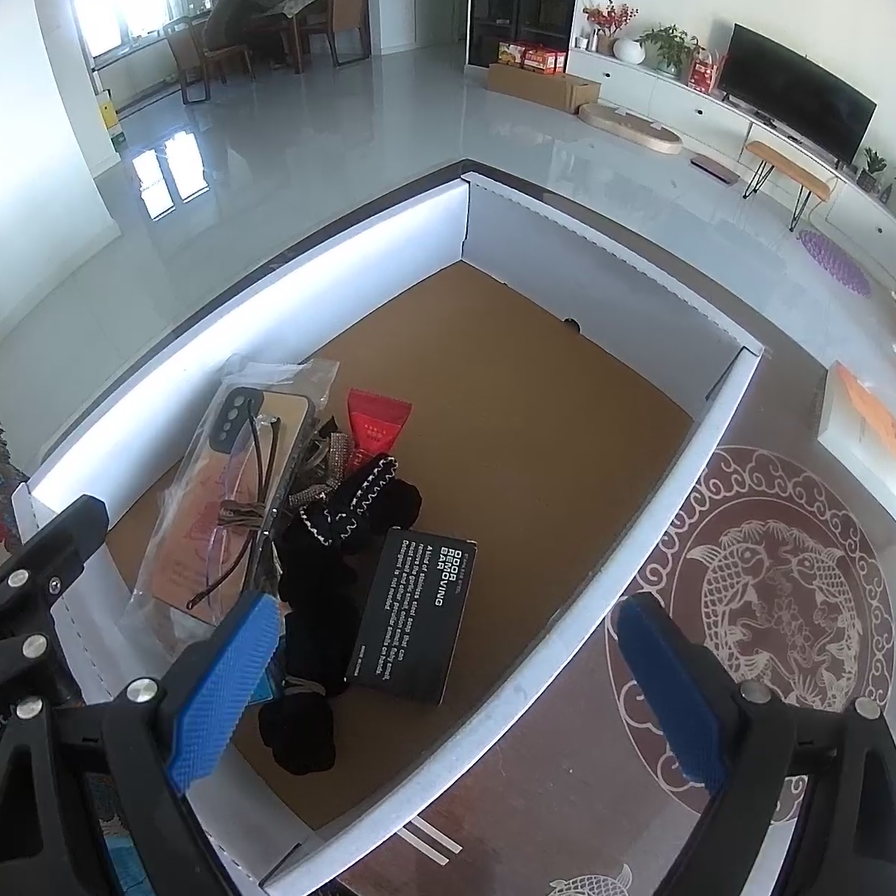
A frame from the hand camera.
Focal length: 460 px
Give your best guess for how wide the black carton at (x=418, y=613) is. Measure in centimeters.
about 4.5 centimetres
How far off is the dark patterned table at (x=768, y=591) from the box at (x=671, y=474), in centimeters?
about 15.1 centimetres
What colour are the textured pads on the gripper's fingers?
The textured pads are blue.
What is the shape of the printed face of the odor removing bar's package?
The printed face is rectangular.
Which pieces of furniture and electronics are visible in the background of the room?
A television, a low cabinet, a wooden bench, chairs and a dining table.
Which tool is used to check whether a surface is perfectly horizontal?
A spirit level.
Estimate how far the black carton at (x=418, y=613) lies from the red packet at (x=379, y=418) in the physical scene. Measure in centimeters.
about 10.1 centimetres
